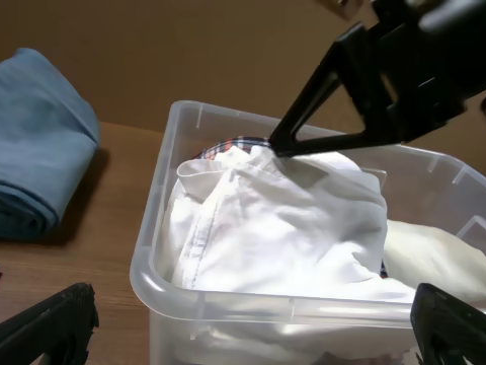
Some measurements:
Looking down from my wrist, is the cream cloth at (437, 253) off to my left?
No.
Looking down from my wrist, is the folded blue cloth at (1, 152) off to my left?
Yes.
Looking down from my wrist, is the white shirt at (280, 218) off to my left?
No.
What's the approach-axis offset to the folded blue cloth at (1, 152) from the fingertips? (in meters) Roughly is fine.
The folded blue cloth at (1, 152): 0.23 m.
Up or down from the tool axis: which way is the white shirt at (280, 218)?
To aim directly at the white shirt at (280, 218), the end effector must shift, in its own frame, down.
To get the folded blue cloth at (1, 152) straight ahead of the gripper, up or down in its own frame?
It's down.
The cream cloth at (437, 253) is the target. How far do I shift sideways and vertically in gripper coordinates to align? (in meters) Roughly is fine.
Move 0.20 m to the right and 0.16 m down.
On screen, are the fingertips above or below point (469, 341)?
The fingertips appear above point (469, 341) in the photo.
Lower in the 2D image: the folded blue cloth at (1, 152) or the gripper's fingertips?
The gripper's fingertips are lower in the 2D image.
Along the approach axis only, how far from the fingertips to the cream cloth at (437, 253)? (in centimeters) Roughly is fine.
Approximately 22 cm.
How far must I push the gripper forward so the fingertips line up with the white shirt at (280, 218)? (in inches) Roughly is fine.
4 in along the approach axis.
